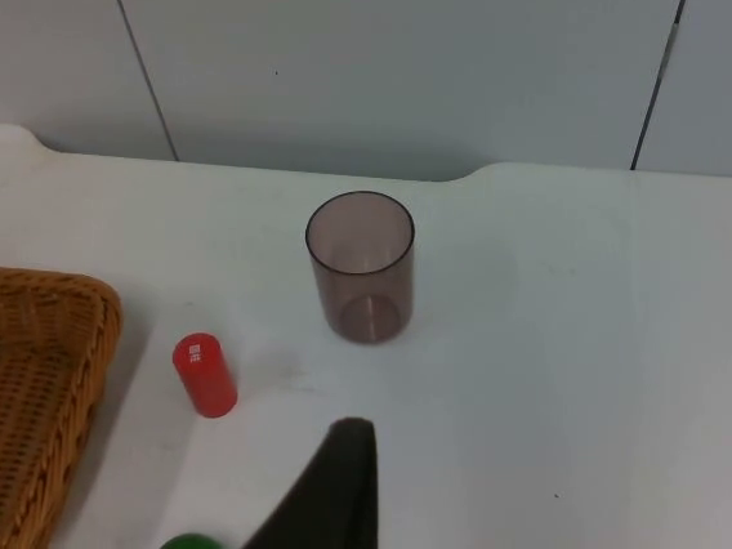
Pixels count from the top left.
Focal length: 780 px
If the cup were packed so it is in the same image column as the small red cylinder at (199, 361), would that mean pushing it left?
Yes.
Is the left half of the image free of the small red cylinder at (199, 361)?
No.
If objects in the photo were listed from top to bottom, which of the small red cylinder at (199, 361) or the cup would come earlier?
The cup.
